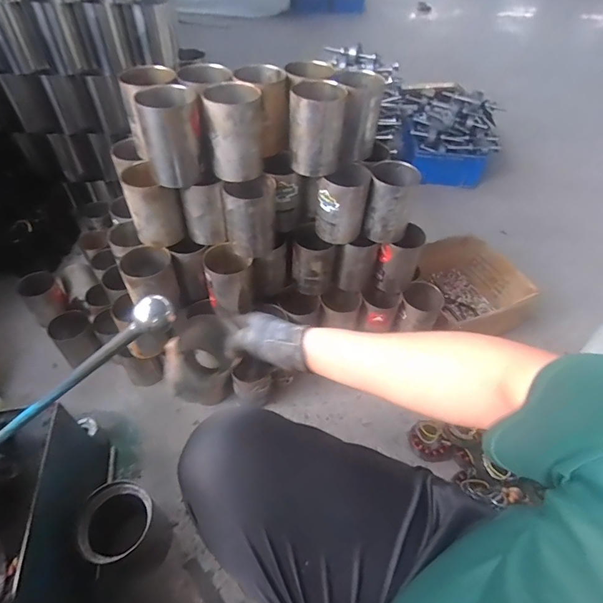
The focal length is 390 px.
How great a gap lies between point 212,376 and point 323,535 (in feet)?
0.879

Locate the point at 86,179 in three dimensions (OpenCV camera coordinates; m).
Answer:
(-0.702, -0.399, 1.285)

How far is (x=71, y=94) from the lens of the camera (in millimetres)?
1116

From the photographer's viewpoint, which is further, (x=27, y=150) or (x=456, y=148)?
(x=456, y=148)

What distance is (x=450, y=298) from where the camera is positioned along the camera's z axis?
1.210m

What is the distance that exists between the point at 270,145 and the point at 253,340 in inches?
16.15

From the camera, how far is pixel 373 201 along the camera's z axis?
0.742 meters

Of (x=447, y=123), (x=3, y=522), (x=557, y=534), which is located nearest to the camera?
(x=557, y=534)

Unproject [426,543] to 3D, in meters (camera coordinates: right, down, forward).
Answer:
(0.132, 0.255, 0.415)

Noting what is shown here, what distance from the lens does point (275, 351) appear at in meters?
0.513

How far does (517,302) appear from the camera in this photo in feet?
3.448

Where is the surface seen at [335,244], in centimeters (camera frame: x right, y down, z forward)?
(6.9, -11.4, 78.9)

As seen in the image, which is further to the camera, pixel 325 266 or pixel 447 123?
pixel 447 123

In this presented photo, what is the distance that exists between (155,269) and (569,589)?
756 millimetres

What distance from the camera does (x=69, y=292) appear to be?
3.570ft

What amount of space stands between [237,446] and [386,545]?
0.181m

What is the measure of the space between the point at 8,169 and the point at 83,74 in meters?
0.352

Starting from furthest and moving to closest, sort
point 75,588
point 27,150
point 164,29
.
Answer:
point 27,150
point 164,29
point 75,588

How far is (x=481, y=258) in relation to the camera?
1200 mm

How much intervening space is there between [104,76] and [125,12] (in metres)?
0.179

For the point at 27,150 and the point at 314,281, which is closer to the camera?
the point at 314,281

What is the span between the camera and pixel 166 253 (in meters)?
0.743

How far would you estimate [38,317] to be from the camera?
1043 mm
